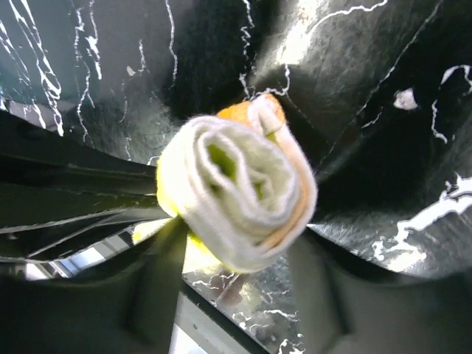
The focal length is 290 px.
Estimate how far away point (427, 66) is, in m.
0.081
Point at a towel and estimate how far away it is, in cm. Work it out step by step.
Position in the image: (234, 173)
Opposite edges: (185, 123), (303, 230)
Size in pixels = sqrt((303 - 185)**2 + (230 - 123)**2) = 159 px
True size ~ 5.5 cm
Distance from the camera = focal length * true size / size in pixels = 290 * 5.5 / 159 = 10.0 cm
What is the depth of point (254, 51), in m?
0.109
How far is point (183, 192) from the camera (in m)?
0.096
